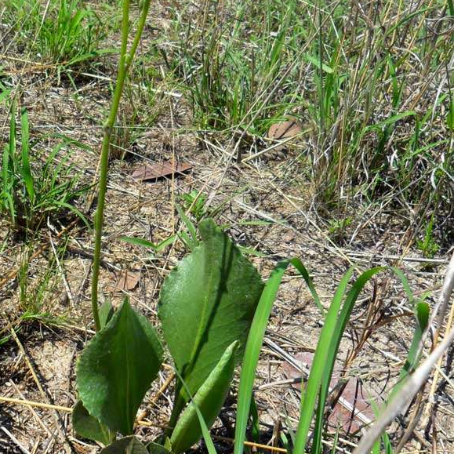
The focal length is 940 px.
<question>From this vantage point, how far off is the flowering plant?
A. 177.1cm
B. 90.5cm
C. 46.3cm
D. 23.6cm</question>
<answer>C</answer>
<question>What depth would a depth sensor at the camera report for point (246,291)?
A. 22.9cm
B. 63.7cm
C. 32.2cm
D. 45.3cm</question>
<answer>D</answer>
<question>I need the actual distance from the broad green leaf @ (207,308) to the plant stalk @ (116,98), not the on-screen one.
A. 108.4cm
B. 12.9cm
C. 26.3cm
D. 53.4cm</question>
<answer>B</answer>
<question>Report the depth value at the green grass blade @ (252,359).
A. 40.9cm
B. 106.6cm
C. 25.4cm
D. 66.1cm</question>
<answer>A</answer>
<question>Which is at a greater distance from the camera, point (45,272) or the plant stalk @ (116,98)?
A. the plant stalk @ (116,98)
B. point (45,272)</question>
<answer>B</answer>
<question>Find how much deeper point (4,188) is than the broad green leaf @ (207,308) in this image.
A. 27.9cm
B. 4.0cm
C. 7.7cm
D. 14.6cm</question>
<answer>D</answer>
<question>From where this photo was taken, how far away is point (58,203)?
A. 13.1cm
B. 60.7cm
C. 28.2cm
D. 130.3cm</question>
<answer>B</answer>
